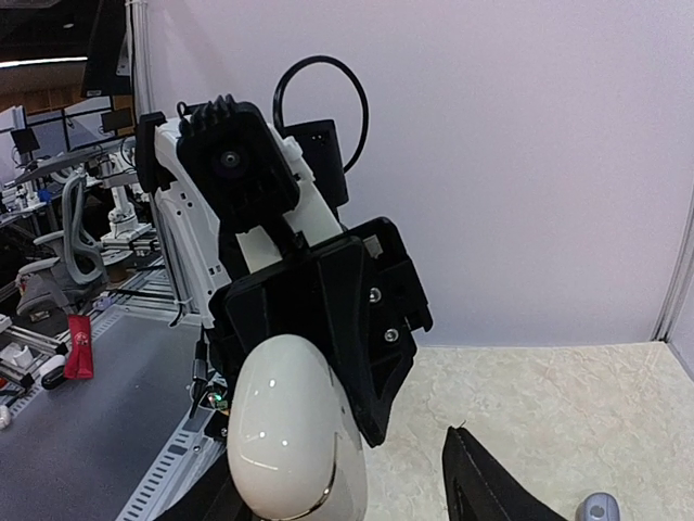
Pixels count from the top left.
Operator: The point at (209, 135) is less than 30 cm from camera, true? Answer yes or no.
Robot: Yes
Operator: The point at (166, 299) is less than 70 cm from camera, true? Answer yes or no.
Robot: No
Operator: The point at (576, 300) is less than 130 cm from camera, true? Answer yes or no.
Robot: Yes
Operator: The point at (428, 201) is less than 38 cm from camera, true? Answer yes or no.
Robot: No
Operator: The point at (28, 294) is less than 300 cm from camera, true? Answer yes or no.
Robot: Yes
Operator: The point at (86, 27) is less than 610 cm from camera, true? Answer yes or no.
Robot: Yes
